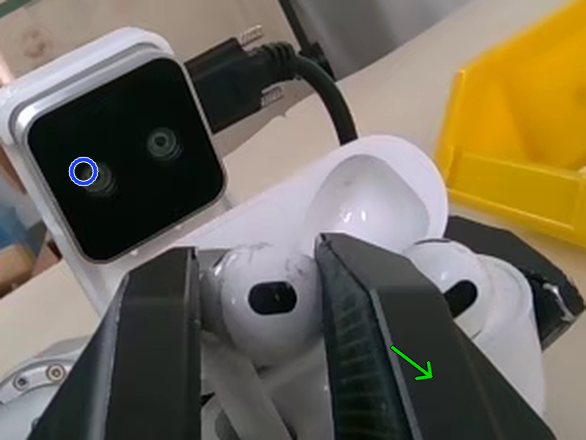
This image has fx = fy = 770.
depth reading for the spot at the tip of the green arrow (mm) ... 69
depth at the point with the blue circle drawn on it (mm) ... 172
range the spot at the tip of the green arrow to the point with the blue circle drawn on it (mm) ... 122
